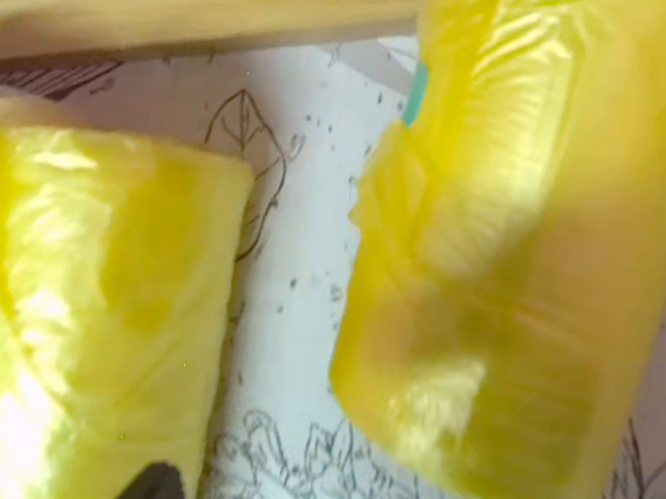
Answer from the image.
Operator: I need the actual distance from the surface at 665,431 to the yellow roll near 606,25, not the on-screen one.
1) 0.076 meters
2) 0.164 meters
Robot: 1
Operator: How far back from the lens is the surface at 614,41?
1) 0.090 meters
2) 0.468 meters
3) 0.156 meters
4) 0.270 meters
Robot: 1
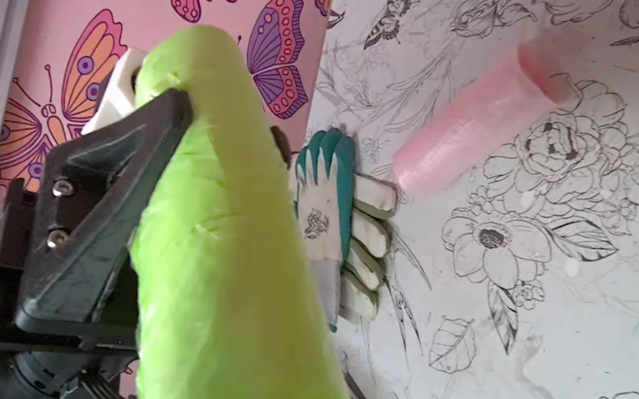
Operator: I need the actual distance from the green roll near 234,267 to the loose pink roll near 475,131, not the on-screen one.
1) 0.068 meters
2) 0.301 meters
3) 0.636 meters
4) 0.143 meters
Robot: 2
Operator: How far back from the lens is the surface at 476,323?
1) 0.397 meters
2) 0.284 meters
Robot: 1
